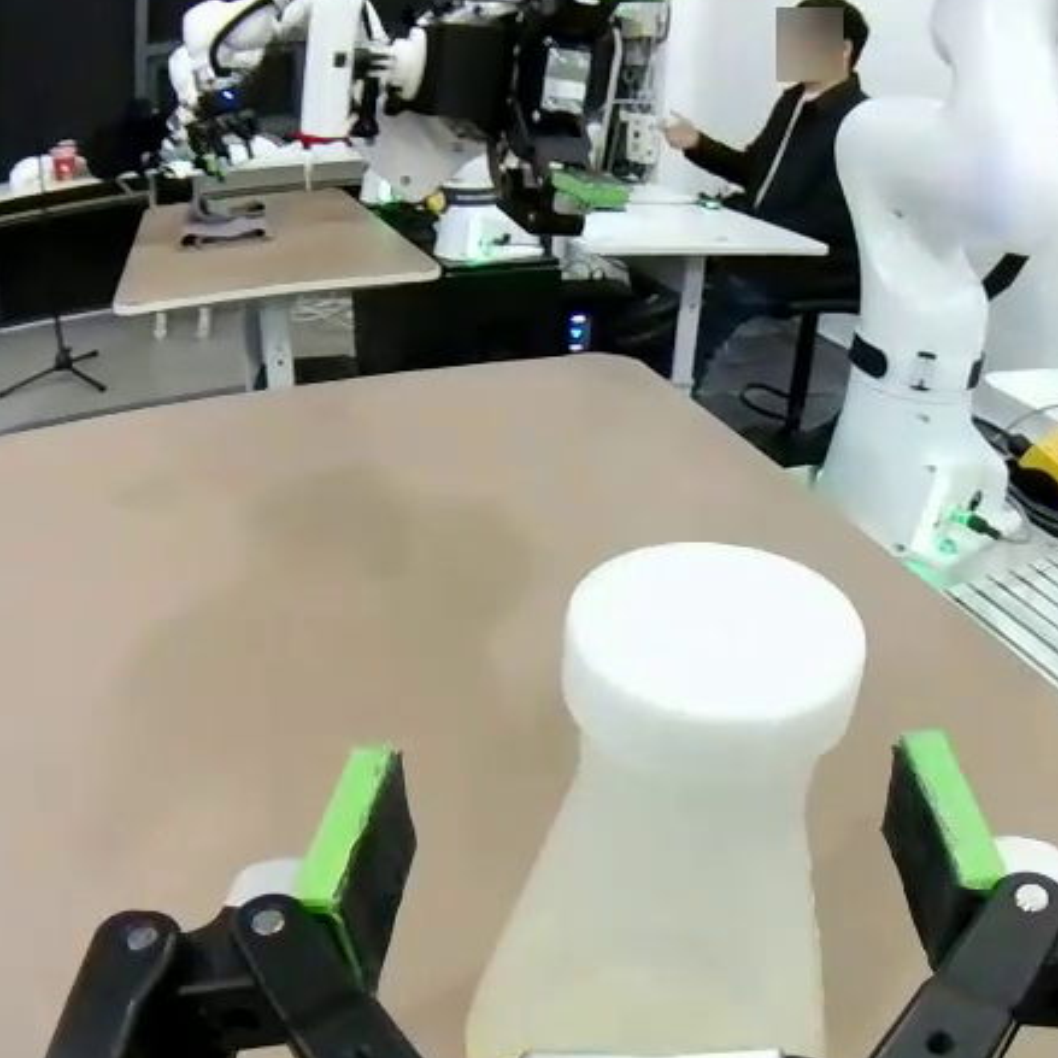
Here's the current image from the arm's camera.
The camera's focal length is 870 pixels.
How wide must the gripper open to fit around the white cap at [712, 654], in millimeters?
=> 48 millimeters
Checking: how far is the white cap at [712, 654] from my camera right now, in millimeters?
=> 137 millimeters
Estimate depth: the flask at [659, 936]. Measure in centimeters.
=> 15 centimeters
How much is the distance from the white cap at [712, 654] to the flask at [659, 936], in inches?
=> 2 inches
